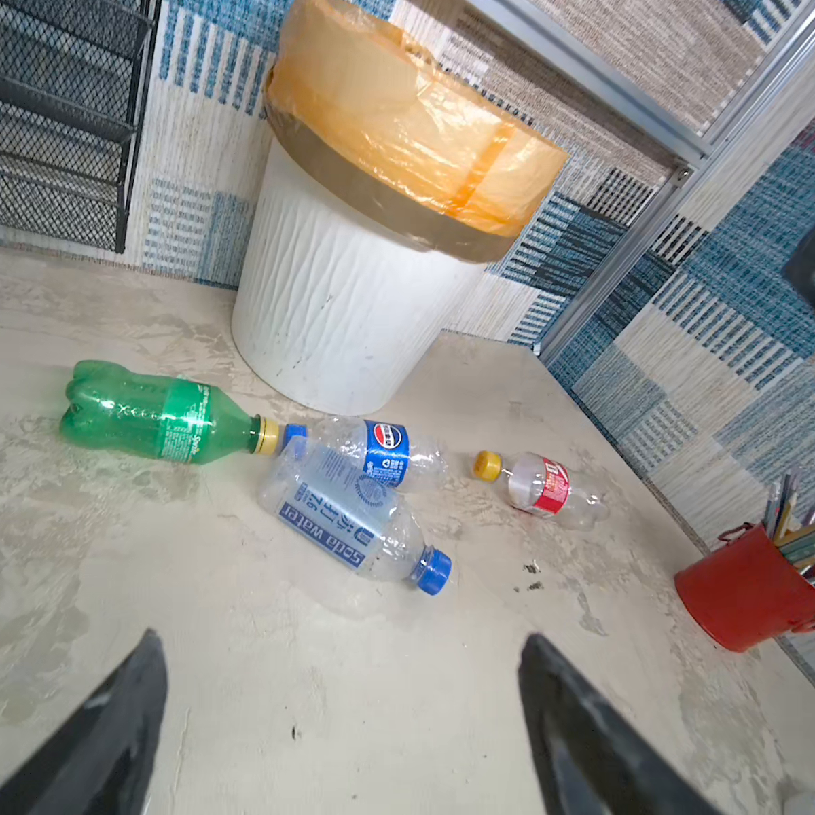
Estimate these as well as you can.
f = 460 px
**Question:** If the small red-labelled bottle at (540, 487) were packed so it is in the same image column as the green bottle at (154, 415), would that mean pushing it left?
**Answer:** yes

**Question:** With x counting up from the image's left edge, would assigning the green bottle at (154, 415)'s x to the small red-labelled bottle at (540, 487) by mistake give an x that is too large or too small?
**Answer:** too small

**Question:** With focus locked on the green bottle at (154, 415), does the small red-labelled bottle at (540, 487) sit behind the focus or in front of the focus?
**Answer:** behind the focus

